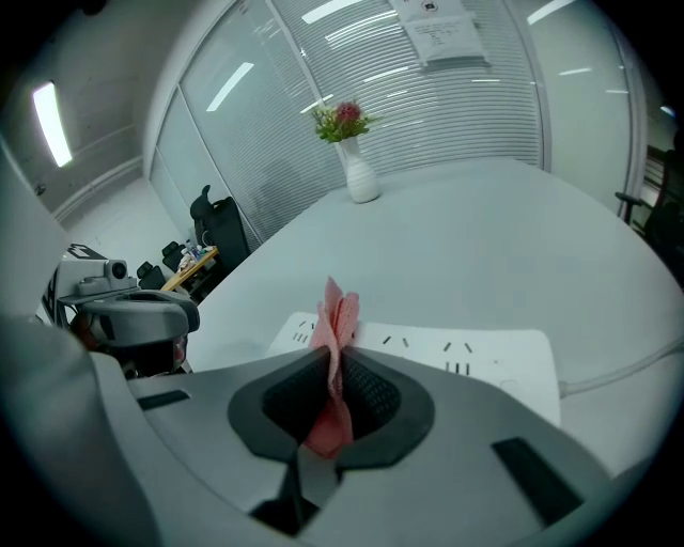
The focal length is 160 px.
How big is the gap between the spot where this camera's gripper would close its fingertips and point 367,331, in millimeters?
38

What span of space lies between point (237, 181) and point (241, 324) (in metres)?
1.54

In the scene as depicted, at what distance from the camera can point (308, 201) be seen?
115.0 cm

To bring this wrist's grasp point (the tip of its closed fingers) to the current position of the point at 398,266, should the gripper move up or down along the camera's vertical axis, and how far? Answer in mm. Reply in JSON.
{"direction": "up", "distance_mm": 55}

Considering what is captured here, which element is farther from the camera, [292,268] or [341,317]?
[292,268]

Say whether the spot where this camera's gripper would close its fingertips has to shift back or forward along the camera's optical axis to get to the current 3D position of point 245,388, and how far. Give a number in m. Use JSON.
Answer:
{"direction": "back", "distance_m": 0.056}

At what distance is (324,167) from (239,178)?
0.86 m

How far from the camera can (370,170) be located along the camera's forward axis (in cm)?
46.1

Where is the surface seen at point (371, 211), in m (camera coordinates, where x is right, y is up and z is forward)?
(0.093, 0.158, 0.424)

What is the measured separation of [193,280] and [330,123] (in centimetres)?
184.5

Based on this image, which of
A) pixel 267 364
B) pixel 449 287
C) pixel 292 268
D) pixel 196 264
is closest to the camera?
pixel 267 364

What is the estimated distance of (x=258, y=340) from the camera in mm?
198

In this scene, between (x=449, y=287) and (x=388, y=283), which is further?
(x=388, y=283)

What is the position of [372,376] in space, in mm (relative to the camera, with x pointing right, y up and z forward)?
(18, -55, 71)

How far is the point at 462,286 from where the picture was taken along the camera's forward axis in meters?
0.15

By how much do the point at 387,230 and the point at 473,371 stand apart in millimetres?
271

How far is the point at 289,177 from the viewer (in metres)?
1.07

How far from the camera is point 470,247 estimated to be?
18.4 cm

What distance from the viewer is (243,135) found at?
0.92 m

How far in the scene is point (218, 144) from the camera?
1029 mm

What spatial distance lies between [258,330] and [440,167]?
0.89m

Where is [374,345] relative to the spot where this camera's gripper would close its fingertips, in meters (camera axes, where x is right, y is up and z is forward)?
(0.035, -0.006, 0.009)

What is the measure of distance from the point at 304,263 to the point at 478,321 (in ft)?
0.96

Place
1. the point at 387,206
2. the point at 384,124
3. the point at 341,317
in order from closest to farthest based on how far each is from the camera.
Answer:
the point at 341,317, the point at 387,206, the point at 384,124

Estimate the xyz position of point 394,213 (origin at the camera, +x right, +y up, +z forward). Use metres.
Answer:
(0.135, 0.130, 0.357)

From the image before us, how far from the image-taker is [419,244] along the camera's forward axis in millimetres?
233
